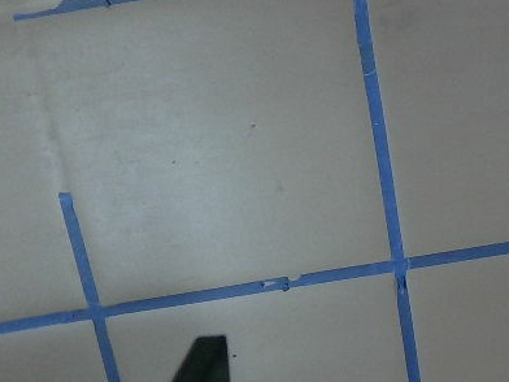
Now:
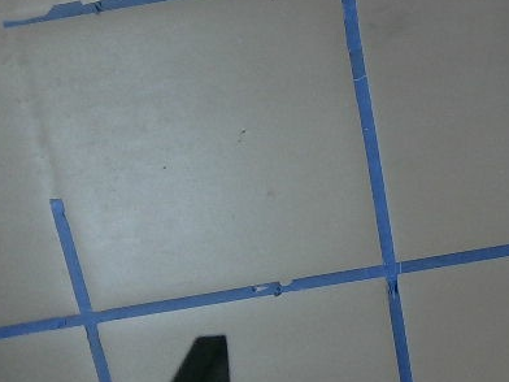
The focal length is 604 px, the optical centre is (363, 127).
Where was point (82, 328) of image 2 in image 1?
[90, 322]
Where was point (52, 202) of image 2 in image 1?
[61, 195]
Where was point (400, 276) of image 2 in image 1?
[408, 271]
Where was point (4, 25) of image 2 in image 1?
[14, 18]
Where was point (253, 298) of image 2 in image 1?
[262, 293]
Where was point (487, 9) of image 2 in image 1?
[498, 5]
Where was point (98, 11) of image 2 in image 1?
[108, 4]
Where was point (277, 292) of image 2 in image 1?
[285, 287]
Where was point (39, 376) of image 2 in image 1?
[46, 370]
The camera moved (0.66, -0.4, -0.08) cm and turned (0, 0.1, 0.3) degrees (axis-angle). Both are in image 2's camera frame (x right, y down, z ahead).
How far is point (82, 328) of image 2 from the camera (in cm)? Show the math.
Match in image 1: (90, 322)
Lens distortion: small
With the camera's turn undone = (90, 322) rotated by (0, -0.1, -0.3) degrees = (90, 324)
Disparity in x = 90 − 82 = 8 px, too small to triangulate
Depth ≈ 48.7 cm
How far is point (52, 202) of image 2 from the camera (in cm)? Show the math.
Match in image 1: (61, 195)
Lens distortion: small
With the camera's turn undone = (61, 195) rotated by (0, -0.1, -0.3) degrees = (60, 197)
Disparity in x = 60 − 52 = 8 px, too small to triangulate
Depth ≈ 46.4 cm
